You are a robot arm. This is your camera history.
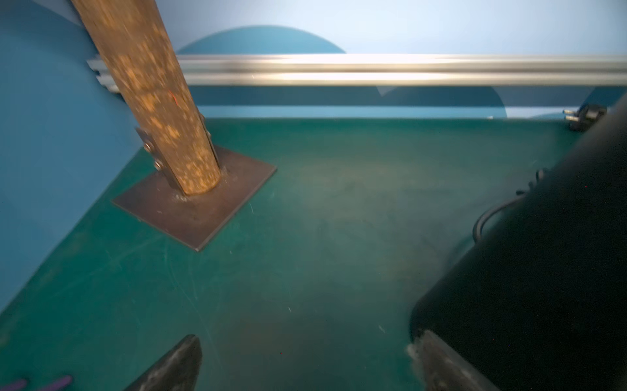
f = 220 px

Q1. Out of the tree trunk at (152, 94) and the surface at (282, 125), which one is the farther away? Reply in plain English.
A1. The surface at (282, 125) lies farther out.

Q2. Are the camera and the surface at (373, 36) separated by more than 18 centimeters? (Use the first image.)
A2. yep

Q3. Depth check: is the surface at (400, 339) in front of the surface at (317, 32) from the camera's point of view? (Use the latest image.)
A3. yep

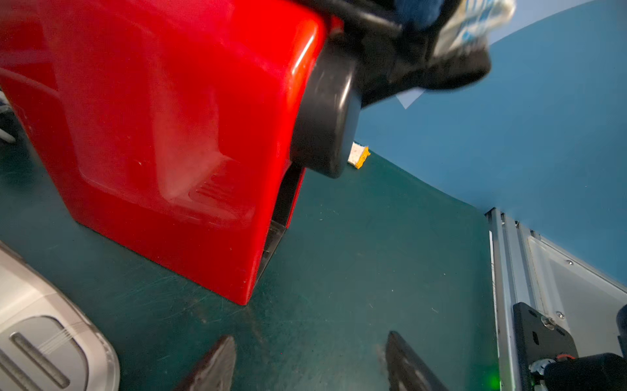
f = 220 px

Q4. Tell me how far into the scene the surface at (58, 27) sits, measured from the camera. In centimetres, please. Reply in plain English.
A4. The surface at (58, 27) sits about 8.8 centimeters away.

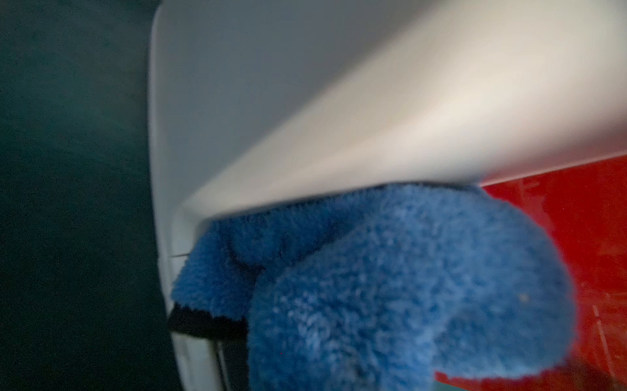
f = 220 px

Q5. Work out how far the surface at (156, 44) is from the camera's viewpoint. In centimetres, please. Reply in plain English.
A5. That's 7.7 centimeters.

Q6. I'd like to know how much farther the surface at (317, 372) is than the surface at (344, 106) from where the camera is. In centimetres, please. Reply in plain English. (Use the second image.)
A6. The surface at (317, 372) is 8.8 centimeters farther back.

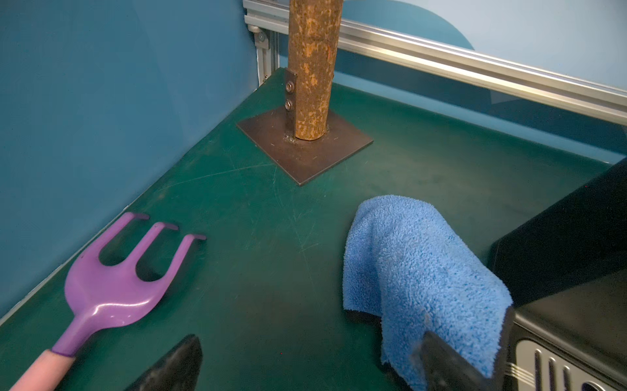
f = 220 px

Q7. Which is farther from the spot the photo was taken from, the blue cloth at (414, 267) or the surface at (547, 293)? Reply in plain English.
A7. The surface at (547, 293).

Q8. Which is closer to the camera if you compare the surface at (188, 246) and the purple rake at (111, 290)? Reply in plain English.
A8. The closer one is the purple rake at (111, 290).

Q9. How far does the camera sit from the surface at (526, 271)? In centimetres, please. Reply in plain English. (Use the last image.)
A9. Roughly 17.6 centimeters from the viewpoint.

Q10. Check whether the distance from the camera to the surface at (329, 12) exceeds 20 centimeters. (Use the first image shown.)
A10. yep

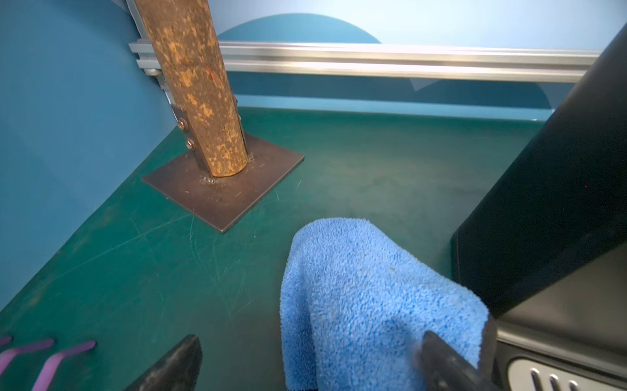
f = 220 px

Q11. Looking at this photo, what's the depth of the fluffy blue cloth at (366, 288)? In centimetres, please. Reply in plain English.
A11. Around 9.9 centimeters.

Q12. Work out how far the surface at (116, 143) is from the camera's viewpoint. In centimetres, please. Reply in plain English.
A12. I'd estimate 29.2 centimeters.

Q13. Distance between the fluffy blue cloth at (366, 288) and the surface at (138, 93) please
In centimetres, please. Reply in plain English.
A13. 40.4 centimeters or so.

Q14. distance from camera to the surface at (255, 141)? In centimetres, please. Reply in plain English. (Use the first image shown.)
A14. 31.9 centimeters or so.

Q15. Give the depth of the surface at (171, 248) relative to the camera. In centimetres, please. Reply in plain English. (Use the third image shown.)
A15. Close to 7.2 centimeters.

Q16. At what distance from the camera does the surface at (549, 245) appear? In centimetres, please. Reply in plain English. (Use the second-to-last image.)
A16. Looks like 16.9 centimeters.

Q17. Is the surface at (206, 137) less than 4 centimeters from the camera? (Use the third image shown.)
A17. nope

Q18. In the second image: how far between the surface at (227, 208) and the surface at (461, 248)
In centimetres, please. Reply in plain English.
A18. The distance is about 32.1 centimeters.

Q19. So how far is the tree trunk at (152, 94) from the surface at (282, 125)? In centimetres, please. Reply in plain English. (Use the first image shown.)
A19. I'd say 18.7 centimeters.

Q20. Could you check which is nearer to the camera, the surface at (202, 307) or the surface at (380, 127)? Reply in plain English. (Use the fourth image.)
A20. It's the surface at (202, 307).

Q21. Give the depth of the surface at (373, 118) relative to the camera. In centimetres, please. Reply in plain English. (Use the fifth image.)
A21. 34.6 centimeters, roughly.

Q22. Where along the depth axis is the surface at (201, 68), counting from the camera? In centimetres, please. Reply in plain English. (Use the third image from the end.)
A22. That's 6.1 centimeters.

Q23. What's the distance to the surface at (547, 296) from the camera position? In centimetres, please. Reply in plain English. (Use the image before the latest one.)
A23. Estimated at 15.7 centimeters.

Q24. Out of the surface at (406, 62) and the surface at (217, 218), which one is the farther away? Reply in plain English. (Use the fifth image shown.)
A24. The surface at (406, 62) is farther.

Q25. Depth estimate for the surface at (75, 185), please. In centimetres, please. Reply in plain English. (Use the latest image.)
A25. It's roughly 24.6 centimeters from the lens.

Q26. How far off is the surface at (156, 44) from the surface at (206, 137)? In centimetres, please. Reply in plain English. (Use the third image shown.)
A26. Looks like 4.8 centimeters.

